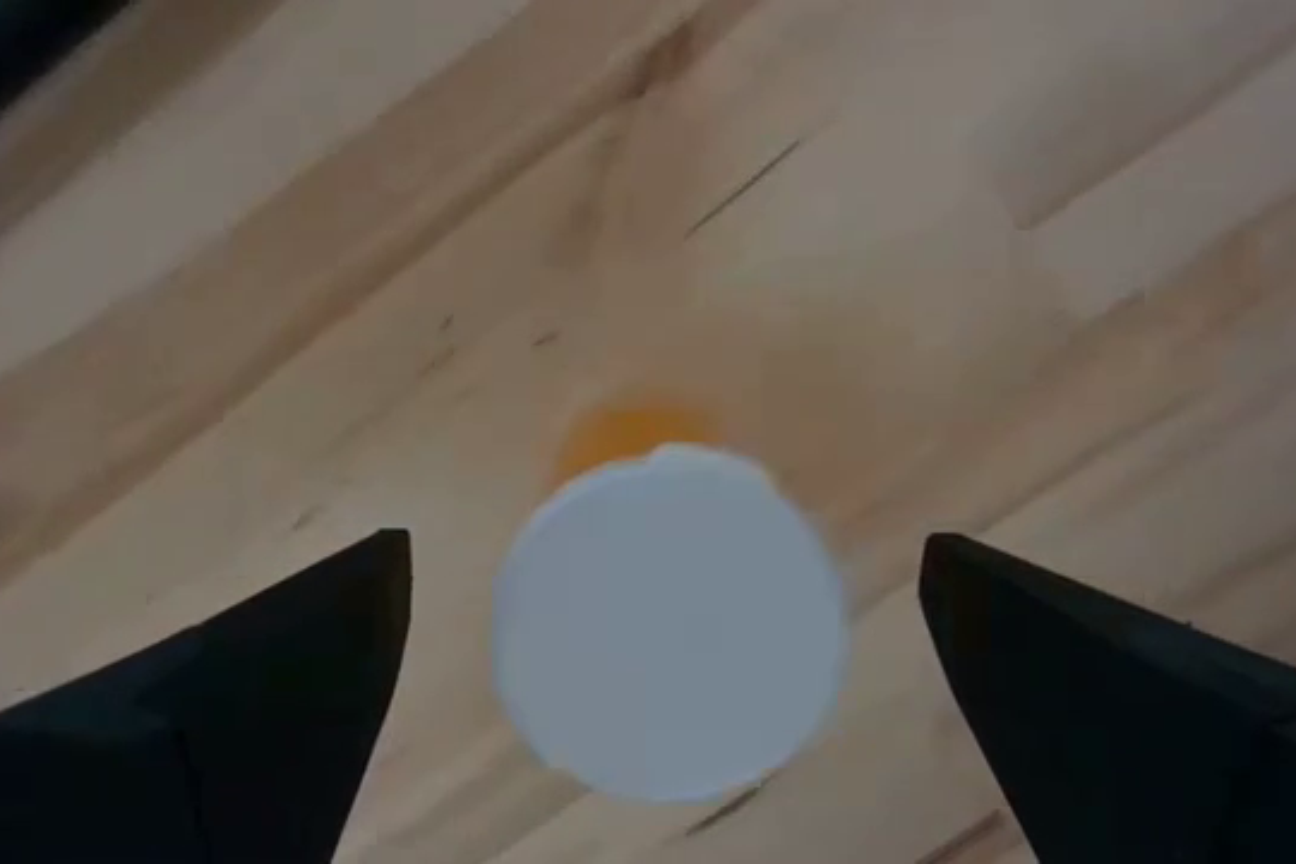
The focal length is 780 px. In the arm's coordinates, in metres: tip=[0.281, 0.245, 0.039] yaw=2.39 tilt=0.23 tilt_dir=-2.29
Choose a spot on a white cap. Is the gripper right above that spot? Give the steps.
White cap: pixel (668, 591)
Where the gripper would land: (684, 575)
Offset right in the image ≈ -0.003 m
Offset up in the image ≈ 0.004 m
Image right, in the arm's axes = (cos(yaw), sin(yaw)) = (cos(2.39), sin(2.39)) = (-0.731, 0.683)
Image up, in the arm's axes = (-sin(yaw), cos(yaw)) = (-0.683, -0.731)
Move = offset right × image right + offset up × image up = -0.003 × (-0.731, 0.683) + 0.004 × (-0.683, -0.731) = (-0.001, -0.005) m
New position = tip + move = (0.281, 0.245) + (-0.001, -0.005) = (0.280, 0.240) m
Distance to move = √((-0.001)² + (-0.005)²) = 0.005 m
Lined up (within 0.02 m)? 0.005 < 0.02, so yes
